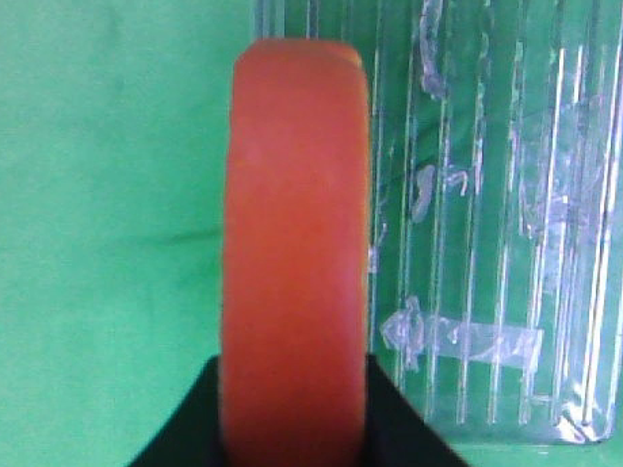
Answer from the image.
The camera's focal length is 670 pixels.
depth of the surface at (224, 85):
0.21 meters
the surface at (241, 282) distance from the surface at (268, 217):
0.01 meters
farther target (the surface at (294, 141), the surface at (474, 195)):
the surface at (474, 195)
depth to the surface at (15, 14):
0.20 meters
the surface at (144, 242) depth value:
0.22 meters
